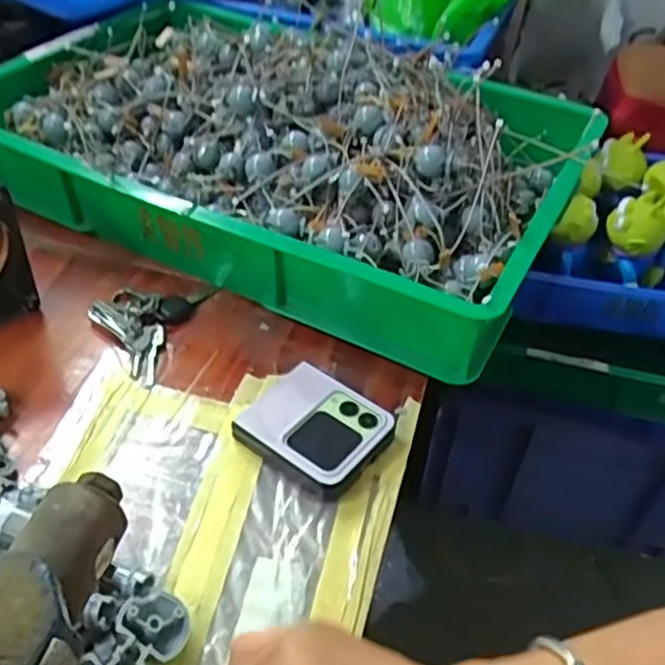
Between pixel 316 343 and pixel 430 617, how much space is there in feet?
2.315

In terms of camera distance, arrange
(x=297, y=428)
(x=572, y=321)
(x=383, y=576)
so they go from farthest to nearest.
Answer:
(x=572, y=321)
(x=383, y=576)
(x=297, y=428)

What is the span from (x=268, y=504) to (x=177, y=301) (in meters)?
0.215

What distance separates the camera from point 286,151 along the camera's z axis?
1.938 ft

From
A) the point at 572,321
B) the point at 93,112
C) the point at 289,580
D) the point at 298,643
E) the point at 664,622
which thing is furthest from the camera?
the point at 572,321

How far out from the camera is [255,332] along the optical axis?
0.560 m

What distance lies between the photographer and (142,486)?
44.4 centimetres

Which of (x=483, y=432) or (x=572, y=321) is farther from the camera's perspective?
(x=483, y=432)

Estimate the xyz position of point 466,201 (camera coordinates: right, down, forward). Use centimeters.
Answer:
(11.2, -11.0, 57.6)

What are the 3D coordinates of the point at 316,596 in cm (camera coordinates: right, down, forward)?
(-0.9, 15.1, 39.2)

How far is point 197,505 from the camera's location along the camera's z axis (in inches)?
16.98

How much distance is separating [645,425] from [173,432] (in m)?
0.700

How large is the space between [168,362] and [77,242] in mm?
195

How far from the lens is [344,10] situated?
47.29 inches

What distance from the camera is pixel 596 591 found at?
1144 millimetres

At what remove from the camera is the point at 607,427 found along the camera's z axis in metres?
1.046

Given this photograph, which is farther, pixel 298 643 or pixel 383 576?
pixel 383 576

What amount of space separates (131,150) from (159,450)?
0.313 m

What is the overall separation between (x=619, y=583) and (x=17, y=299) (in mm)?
1071

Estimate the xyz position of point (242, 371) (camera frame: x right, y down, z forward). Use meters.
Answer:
(-0.069, 0.030, 0.528)

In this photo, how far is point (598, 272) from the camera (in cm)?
95.0

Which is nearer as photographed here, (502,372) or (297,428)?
(297,428)

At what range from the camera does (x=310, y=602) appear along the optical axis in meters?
0.396
